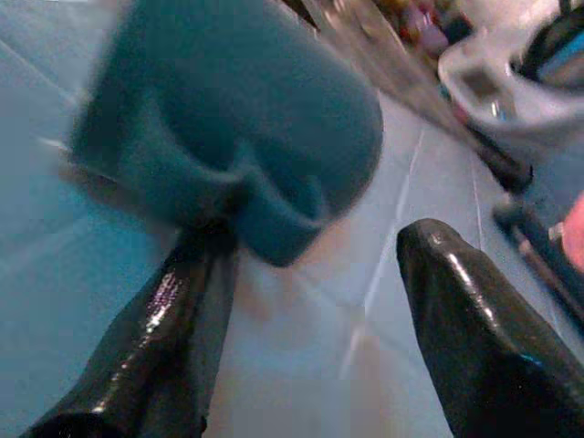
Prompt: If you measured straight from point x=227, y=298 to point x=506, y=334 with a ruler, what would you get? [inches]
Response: approx 2.2 inches

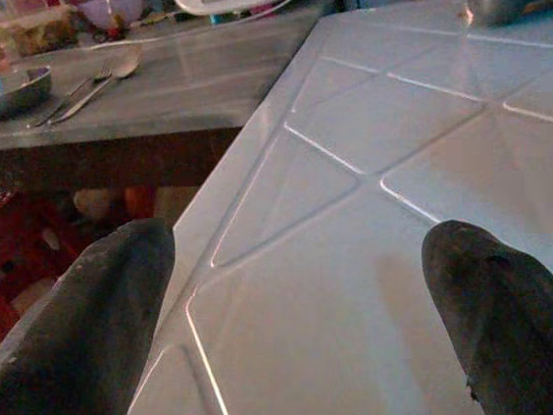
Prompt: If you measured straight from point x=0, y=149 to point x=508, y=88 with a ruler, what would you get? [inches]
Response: approx 18.9 inches

